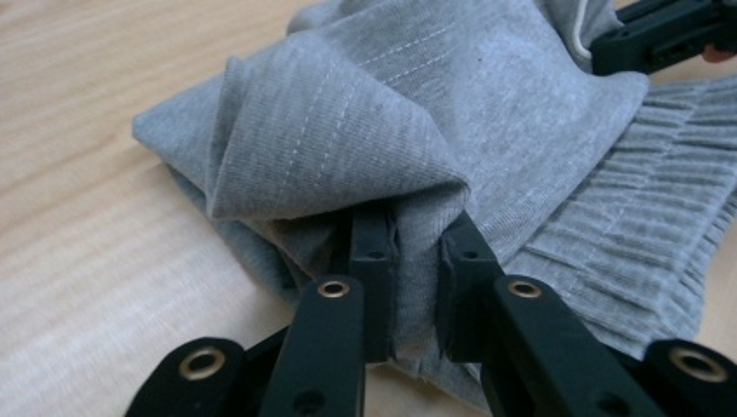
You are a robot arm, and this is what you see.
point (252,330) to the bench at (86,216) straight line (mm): 69
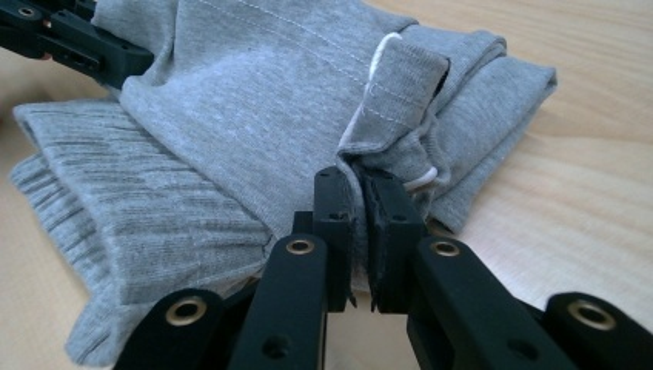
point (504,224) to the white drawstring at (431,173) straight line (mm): 47
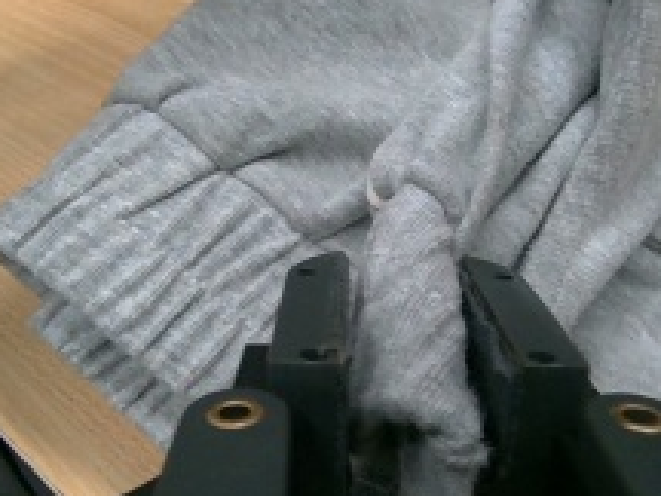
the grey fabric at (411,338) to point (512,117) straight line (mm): 64
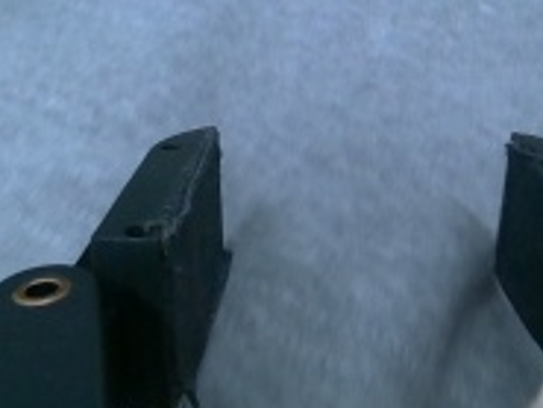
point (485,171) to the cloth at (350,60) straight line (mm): 48
